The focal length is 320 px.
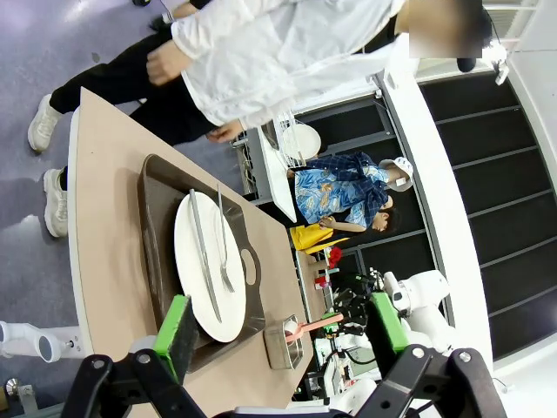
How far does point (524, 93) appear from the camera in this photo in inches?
150.09

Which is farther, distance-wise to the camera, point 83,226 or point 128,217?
point 128,217

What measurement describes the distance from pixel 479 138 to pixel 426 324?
4.532m

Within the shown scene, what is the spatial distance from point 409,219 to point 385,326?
4824 millimetres

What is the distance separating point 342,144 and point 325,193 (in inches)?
124.62

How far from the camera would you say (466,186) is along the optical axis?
4068 millimetres

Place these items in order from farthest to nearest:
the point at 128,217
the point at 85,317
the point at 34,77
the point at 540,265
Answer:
the point at 540,265 > the point at 34,77 > the point at 128,217 > the point at 85,317

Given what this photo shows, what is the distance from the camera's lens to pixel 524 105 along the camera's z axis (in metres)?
3.898

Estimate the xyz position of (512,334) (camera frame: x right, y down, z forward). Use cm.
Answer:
(356.0, 183.8, 361.4)

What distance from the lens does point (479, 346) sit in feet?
12.229

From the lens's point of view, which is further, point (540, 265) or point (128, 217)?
point (540, 265)

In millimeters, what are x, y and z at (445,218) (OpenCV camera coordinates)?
(2414, 64, 4134)

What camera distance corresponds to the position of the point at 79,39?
139.2cm

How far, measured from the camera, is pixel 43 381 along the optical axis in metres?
0.806

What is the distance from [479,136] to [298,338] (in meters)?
4.712

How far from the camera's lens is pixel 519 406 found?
2558 mm

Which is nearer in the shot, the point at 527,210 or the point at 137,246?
the point at 137,246

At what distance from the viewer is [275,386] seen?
70.4 centimetres

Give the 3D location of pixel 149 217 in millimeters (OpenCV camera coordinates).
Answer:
(-154, 4, 360)

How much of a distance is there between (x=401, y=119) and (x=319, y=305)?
326.8 centimetres

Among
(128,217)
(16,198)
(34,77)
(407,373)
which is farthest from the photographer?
(34,77)

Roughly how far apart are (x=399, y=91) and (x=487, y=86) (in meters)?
1.606

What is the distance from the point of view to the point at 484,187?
3980mm
